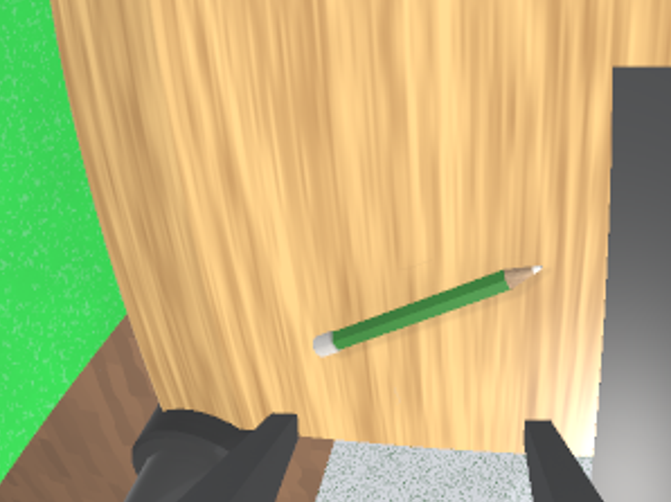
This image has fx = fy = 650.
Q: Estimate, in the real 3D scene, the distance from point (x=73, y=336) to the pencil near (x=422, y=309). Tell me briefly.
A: 0.270 metres
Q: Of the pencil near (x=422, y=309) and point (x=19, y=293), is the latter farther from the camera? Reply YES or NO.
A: YES
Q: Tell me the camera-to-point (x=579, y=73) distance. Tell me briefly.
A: I'd say 0.213 metres.
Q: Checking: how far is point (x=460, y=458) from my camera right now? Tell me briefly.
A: Roughly 0.720 metres.
